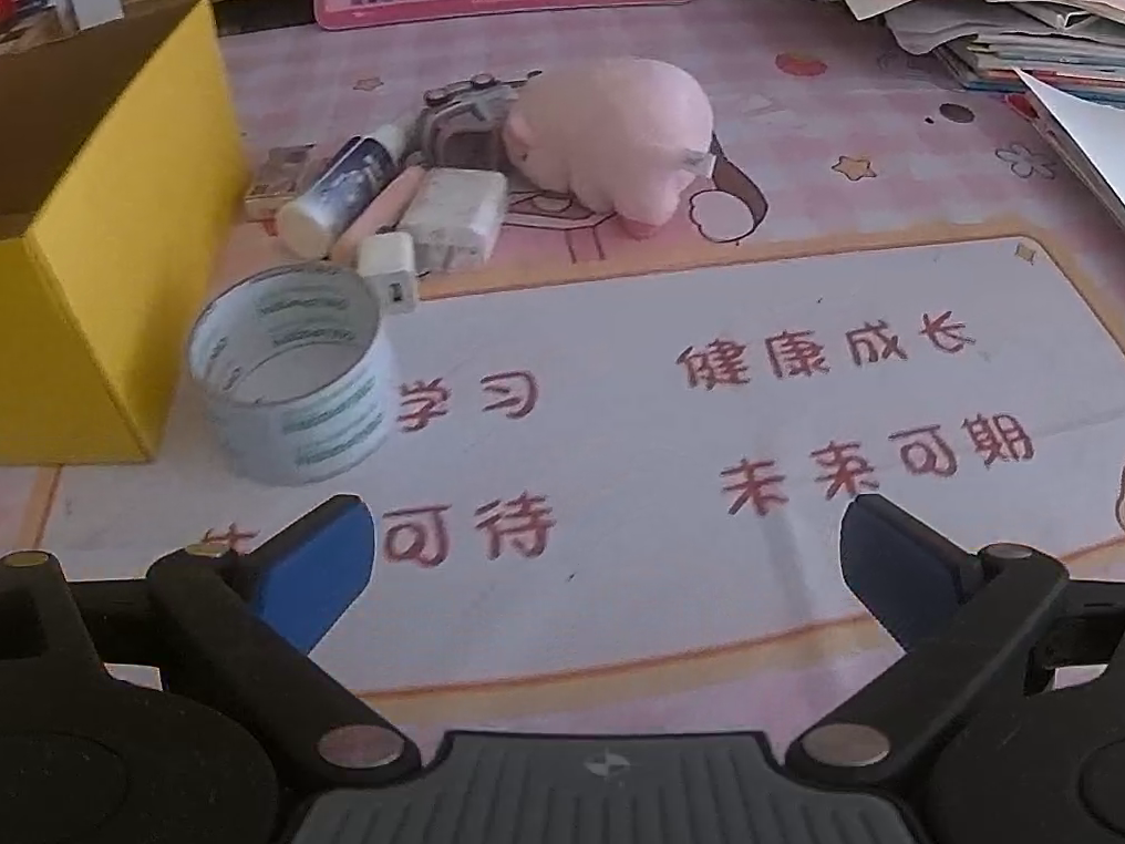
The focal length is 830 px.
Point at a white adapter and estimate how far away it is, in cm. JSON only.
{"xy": [454, 216], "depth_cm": 38.1}
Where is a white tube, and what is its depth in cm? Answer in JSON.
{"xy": [338, 194], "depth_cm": 39.1}
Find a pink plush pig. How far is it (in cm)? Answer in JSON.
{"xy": [620, 133], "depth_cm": 38.4}
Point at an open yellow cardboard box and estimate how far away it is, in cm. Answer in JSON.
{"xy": [22, 327], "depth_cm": 24.6}
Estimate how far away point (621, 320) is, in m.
0.365
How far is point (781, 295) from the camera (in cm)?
37.6
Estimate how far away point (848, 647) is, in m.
0.247
